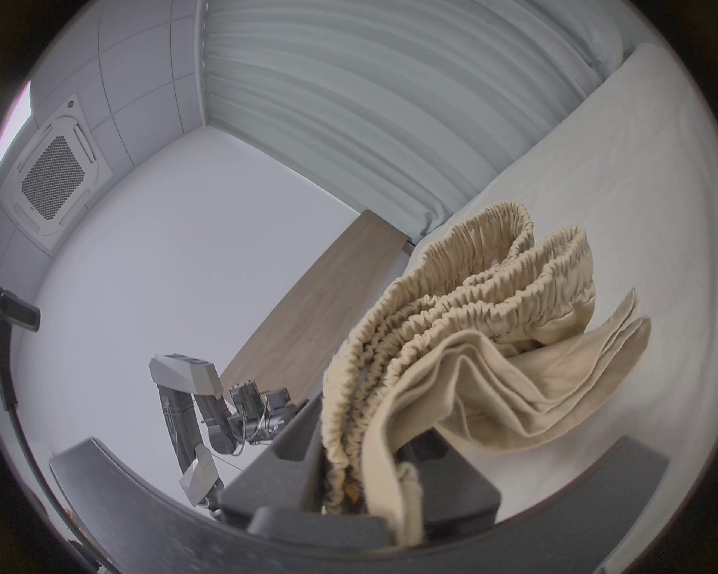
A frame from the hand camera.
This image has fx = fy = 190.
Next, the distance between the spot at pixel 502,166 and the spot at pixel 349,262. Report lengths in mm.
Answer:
1016mm
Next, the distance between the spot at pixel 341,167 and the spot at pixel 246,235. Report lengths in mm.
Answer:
791mm
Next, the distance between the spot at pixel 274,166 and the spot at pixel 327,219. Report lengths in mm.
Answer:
706mm
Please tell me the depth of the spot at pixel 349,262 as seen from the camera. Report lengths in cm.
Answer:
121cm
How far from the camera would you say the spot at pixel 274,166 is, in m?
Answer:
1.38m
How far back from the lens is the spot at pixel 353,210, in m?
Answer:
1.46m
